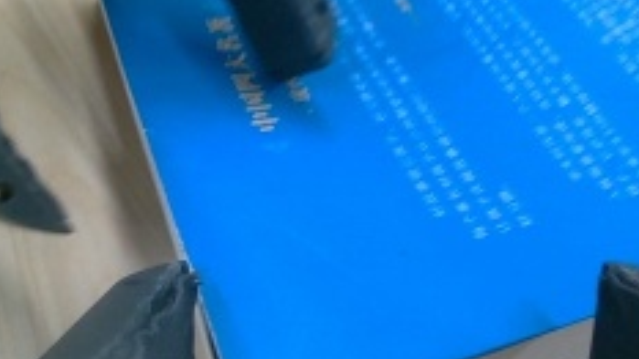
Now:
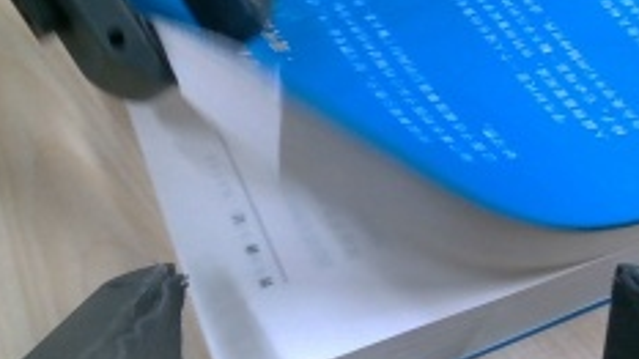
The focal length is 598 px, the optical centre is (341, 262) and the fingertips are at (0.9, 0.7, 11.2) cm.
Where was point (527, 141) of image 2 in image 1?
[542, 203]
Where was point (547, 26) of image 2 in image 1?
[564, 77]
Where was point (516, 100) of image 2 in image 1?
[534, 155]
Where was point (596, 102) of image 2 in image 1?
[611, 159]
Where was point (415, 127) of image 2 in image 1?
[431, 194]
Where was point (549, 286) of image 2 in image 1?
[556, 338]
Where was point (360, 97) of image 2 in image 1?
[378, 153]
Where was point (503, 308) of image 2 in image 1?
[512, 357]
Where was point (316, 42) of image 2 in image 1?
[337, 88]
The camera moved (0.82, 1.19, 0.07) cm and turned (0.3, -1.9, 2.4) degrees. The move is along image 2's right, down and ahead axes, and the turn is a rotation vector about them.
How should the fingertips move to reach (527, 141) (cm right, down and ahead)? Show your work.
In image 1: (542, 203)
Lens distortion: small
Corrected for the turn = (542, 203) rotated by (-0.3, 1.9, -2.4) degrees = (562, 197)
Parallax in y = 197 - 141 = 56 px
Pixels from centre = 197 - 262 = -65 px
Depth = (focal length * move down - pixels from centre * move ahead) / parallax = (598 * 1.19 - (-65) * 0.07) / 56 = (711.62 - (-4.55)) / 56 = 716.17 / 56 = 12.8 cm
Right of the camera = (x - centre x) * depth / focal length = (527 - 341) * 12.8 / 598 = 4.0 cm
Down from the camera = (y - centre y) * depth / focal length = (141 - 262) * 12.8 / 598 = -2.6 cm
Offset = (right, down, depth) - fingertips = (4.0, -2.6, 12.8) - (0.9, 0.7, 11.2) = (3.1, -3.3, 1.6) cm
Between the fingers? no
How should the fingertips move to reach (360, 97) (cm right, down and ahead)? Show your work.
In image 1: (378, 153)
Lens distortion: small
Corrected for the turn = (378, 153) rotated by (-0.3, 1.9, -2.4) degrees = (393, 154)
Parallax in y = 154 - 97 = 57 px
Pixels from centre = 154 - 262 = -108 px
Depth = (focal length * move down - pixels from centre * move ahead) / parallax = (598 * 1.19 - (-108) * 0.07) / 57 = (711.62 - (-7.56)) / 57 = 719.18 / 57 = 12.6 cm
Right of the camera = (x - centre x) * depth / focal length = (360 - 341) * 12.6 / 598 = 0.4 cm
Down from the camera = (y - centre y) * depth / focal length = (97 - 262) * 12.6 / 598 = -3.5 cm
Offset = (right, down, depth) - fingertips = (0.4, -3.5, 12.6) - (0.9, 0.7, 11.2) = (-0.5, -4.2, 1.4) cm
Between the fingers? no
